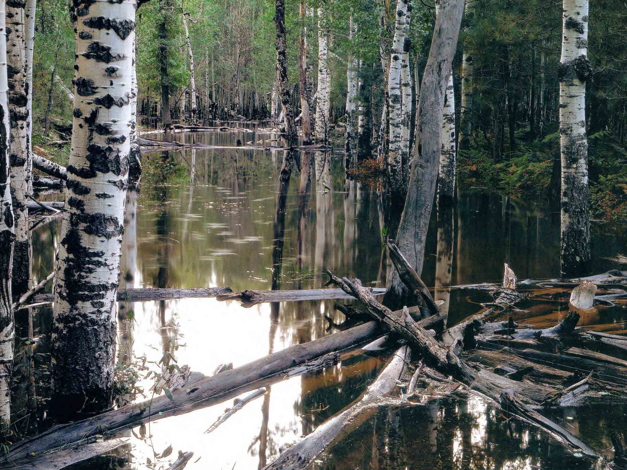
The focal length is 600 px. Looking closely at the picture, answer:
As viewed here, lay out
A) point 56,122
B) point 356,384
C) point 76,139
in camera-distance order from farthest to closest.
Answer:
point 56,122
point 356,384
point 76,139

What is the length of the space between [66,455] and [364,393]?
2.57 meters

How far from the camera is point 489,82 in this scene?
2490cm

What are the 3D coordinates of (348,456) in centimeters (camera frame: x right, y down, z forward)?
(26, 168, 452)

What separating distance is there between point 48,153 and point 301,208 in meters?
8.54

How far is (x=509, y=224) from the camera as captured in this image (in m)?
15.4

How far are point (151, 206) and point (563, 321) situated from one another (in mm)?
12484

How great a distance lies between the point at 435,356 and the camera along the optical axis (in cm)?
614

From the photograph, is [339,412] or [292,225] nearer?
[339,412]

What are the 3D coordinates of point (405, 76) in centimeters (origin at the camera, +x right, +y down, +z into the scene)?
(286, -493, 1857)

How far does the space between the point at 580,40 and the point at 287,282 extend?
20.3ft

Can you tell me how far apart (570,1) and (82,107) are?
8189 mm

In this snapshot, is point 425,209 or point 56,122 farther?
point 56,122

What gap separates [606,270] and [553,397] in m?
6.03

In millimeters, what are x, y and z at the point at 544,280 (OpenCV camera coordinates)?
(3733, 746, 9571)

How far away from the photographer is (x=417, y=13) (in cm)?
2202

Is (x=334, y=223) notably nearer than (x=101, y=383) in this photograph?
No

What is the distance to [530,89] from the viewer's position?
27.0 m

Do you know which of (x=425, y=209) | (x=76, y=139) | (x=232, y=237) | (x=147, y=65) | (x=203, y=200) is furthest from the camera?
(x=147, y=65)

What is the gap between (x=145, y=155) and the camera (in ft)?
107

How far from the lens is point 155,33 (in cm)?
4357

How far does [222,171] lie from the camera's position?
2573cm

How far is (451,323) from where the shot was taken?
7.79 meters
